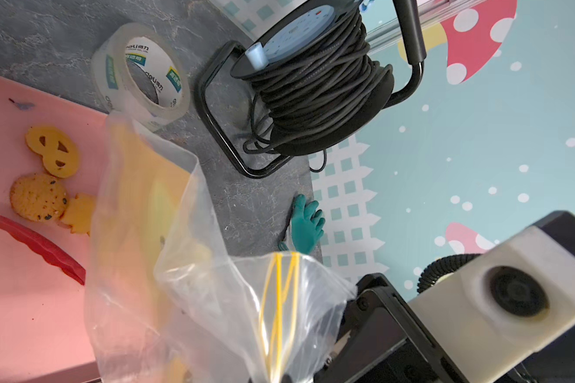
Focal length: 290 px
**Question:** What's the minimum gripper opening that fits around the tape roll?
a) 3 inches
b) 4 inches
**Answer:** b

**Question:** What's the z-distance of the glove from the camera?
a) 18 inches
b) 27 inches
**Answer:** b

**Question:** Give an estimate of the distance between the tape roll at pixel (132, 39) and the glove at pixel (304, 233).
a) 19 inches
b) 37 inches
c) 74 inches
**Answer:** a

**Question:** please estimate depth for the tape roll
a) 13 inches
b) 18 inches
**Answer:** a

